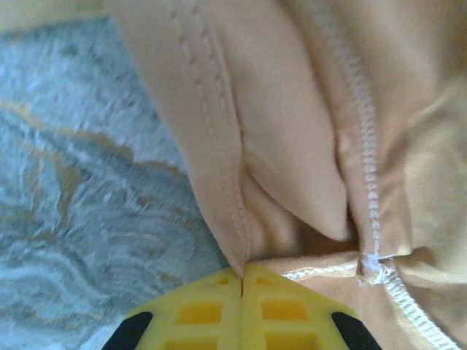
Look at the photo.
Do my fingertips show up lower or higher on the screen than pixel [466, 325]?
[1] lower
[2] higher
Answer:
[2]
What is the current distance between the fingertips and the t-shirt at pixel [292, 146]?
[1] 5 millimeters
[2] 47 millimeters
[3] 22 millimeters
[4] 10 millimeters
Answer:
[2]
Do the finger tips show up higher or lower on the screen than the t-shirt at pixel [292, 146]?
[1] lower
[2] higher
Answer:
[1]
